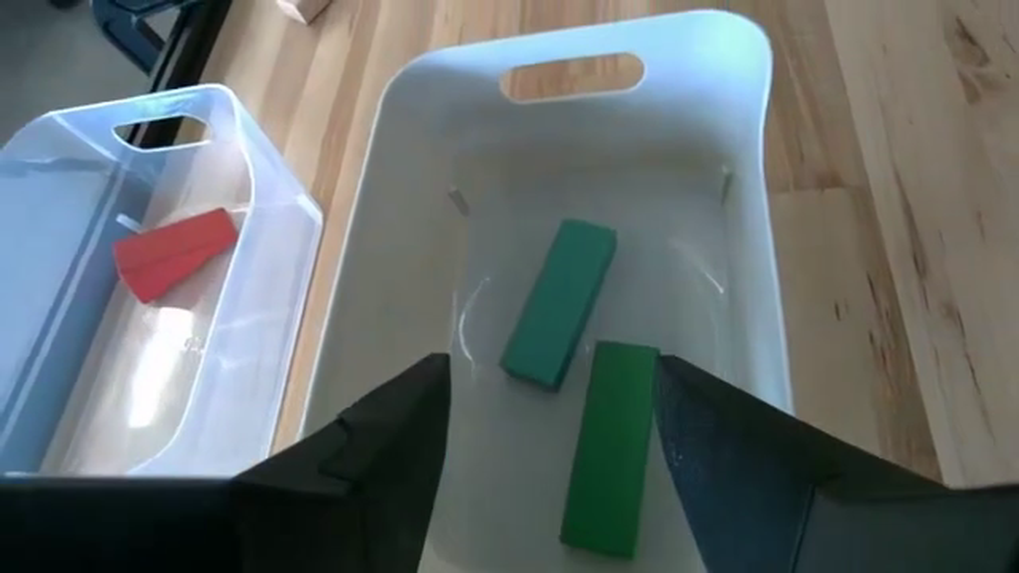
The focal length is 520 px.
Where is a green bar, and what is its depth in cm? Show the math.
Location: (599, 530)
Edge pixels: (578, 442), (645, 454)
Size in the image = √((645 − 578)² + (454 − 442)²) = 68 px
True size ≈ 2.5 cm
Distance = focal length × true size / size in the image = 520 × 2.5 / 68 = 19.1 cm
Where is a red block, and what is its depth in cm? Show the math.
Location: (161, 255)
Edge pixels: (168, 224), (186, 277)
Size in the image = √((186 − 168)² + (277 − 224)²) = 56 px
True size ≈ 3.2 cm
Distance = focal length × true size / size in the image = 520 × 3.2 / 56 = 29.7 cm
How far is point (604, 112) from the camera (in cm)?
22.0
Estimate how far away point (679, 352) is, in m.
0.208
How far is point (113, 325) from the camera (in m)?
0.294
